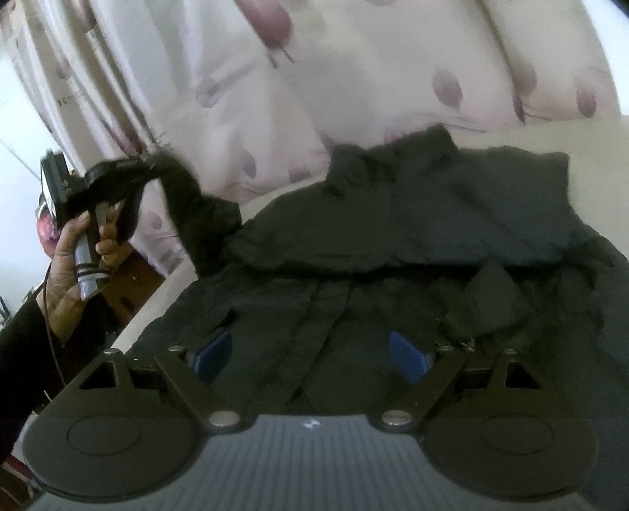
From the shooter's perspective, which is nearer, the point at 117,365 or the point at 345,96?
the point at 117,365

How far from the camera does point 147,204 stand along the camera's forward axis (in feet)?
3.239

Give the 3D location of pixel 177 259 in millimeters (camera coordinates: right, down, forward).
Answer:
(-536, 18, 1096)

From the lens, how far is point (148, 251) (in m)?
1.024

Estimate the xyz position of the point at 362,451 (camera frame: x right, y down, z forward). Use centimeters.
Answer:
(1.0, 3.7, 4.5)

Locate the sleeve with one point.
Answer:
(197, 220)

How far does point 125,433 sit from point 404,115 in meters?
0.610

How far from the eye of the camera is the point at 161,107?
0.602 meters

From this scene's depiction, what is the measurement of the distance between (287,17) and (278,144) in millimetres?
320

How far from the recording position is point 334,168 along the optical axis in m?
0.496

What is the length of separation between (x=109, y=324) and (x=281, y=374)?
117.7cm

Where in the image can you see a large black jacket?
[393, 244]

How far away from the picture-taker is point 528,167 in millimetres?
263

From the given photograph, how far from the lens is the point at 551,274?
0.548 ft

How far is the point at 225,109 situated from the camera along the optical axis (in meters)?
0.635

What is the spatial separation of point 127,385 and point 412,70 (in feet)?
1.937

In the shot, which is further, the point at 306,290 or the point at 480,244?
the point at 306,290

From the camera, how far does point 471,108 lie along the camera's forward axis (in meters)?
0.447
